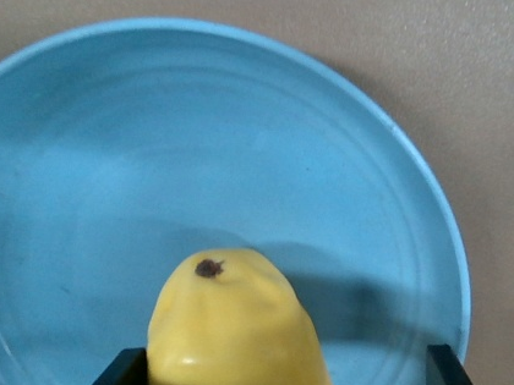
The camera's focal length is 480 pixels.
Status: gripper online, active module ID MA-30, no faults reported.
Input: How far does the TCP still need to travel forward to reach the level of the light-blue plate @ (173, 146)? I need it in centimeters. Just the number.
Output: 1.3
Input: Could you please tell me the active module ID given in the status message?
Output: MA-30
Input: To grab the spot @ (239, 370), do I steer left or right?
Output: left
Input: Up or down in the image to point at the light-blue plate @ (173, 146)?
Output: up
Input: Quick one: is the light-blue plate @ (173, 146) leftward of the tool tip? Yes or no?
Output: yes
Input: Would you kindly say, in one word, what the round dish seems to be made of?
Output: Plastic
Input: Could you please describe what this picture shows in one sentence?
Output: A yellow, rounded object like a fruit, with a dark spot at its end, sits on a blue plate on a brownish surface, with dark gripper tips at the bottom edge.
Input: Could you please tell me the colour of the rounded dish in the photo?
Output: The dish is light blue.
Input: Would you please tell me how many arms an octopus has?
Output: Eight arms
